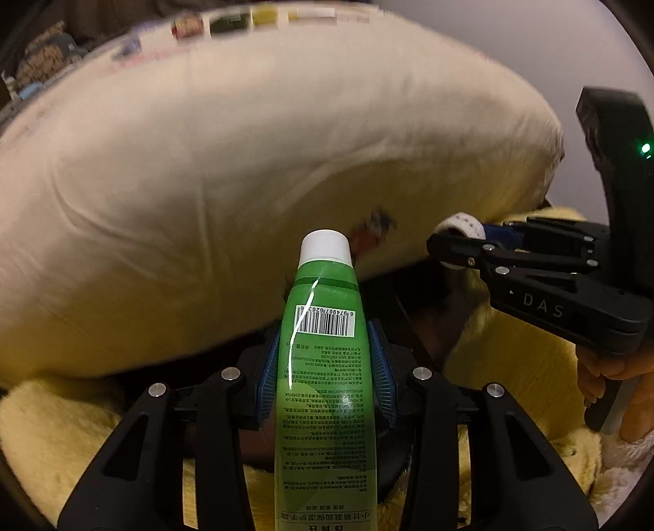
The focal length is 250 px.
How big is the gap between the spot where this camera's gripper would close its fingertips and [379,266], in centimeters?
15.9

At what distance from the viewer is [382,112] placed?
0.129 meters

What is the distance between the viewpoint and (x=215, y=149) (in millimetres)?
101

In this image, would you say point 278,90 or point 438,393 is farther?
point 278,90

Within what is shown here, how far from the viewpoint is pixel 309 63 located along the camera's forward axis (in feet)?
0.376

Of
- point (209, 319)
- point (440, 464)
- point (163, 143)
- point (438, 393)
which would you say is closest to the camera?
point (440, 464)

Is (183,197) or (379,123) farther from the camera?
(379,123)

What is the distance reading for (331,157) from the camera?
0.424ft

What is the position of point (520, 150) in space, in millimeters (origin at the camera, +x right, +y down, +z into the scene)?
(228, -133, 209)

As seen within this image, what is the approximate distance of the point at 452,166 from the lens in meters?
0.180

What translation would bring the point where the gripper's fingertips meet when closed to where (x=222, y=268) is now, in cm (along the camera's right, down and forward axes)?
(-6.5, -3.2, 1.6)

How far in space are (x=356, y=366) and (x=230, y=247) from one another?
9.5 cm

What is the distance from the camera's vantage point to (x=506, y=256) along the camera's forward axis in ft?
0.331

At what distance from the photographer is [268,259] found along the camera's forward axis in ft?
0.545

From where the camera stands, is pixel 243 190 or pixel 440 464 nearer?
pixel 440 464

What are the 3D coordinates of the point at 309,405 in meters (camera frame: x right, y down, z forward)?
(-0.006, 0.049, 0.077)

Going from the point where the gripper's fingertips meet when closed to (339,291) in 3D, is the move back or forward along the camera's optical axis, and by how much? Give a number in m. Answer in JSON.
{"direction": "back", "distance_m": 0.021}

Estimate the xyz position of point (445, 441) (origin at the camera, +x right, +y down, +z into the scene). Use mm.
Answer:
(29, 43, 45)

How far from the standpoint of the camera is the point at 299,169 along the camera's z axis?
0.125 meters

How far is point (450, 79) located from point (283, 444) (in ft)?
0.839

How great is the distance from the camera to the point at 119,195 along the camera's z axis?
0.087 meters

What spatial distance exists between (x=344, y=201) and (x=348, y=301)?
0.247 ft

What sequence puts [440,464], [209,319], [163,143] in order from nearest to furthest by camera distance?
[440,464] → [163,143] → [209,319]

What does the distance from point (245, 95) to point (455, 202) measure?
0.216 metres

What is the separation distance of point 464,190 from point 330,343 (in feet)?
0.693

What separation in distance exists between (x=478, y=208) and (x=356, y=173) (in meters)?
0.213

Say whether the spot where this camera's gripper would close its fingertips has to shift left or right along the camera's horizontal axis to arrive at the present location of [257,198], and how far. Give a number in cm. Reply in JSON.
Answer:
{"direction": "left", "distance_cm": 3.6}
